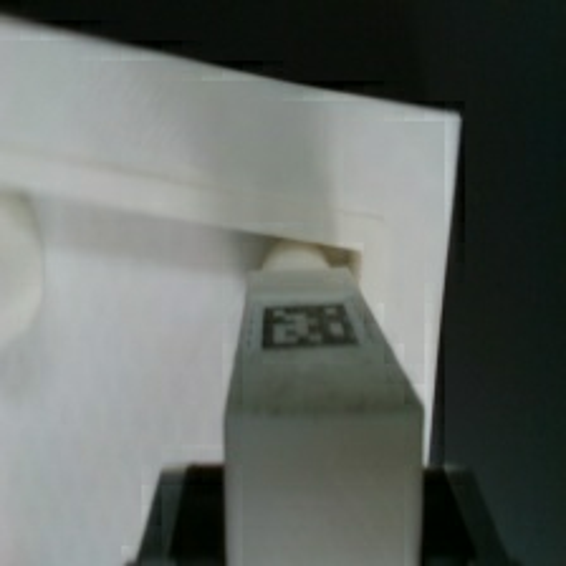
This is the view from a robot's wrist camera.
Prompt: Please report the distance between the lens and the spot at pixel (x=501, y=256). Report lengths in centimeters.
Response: The depth is 15 cm.

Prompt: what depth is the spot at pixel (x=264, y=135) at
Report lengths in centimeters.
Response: About 12 cm.

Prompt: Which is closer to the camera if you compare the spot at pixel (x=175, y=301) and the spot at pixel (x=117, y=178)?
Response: The spot at pixel (x=117, y=178) is closer to the camera.

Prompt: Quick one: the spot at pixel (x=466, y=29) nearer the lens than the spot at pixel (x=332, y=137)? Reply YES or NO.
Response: NO

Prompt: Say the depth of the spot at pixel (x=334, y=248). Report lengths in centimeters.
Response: Estimated at 13 cm.

